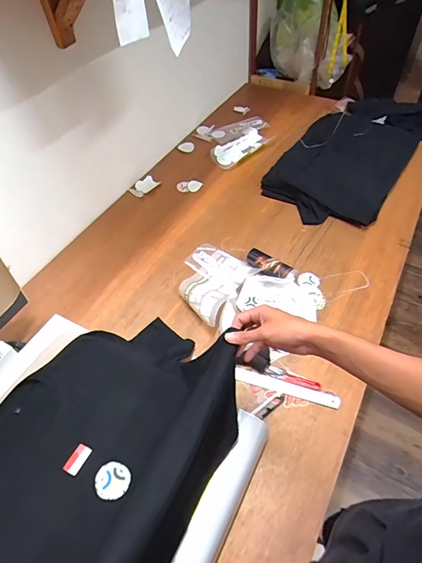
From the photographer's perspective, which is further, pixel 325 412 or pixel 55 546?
pixel 325 412

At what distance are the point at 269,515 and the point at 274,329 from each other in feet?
1.250

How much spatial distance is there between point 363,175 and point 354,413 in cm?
83.9

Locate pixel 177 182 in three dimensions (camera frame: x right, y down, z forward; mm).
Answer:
(-120, -355, 1288)

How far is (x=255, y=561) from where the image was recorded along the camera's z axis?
61.1 centimetres

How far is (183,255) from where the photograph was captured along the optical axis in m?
1.049

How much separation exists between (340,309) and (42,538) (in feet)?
2.529

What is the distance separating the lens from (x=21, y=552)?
1.782 feet

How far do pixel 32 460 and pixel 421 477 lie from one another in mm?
1394

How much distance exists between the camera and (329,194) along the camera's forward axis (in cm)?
128.4

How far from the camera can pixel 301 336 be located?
506 millimetres

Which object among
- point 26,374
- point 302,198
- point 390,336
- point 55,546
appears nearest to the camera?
point 55,546

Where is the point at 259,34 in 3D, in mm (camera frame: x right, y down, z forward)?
(218, -1115, 1627)

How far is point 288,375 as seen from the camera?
810mm

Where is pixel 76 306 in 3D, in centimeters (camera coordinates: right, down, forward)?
(-35.0, 6.4, 93.9)

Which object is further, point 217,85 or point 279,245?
point 217,85

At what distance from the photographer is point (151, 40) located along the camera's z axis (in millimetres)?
1255

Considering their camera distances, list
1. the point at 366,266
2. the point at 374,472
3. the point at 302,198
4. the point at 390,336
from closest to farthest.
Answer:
1. the point at 366,266
2. the point at 302,198
3. the point at 374,472
4. the point at 390,336

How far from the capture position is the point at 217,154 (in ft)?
4.373

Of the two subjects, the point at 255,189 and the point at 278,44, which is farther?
the point at 278,44

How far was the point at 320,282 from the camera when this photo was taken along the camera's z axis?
0.979 m

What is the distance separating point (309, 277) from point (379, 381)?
52.9 centimetres

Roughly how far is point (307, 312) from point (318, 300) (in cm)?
6.0
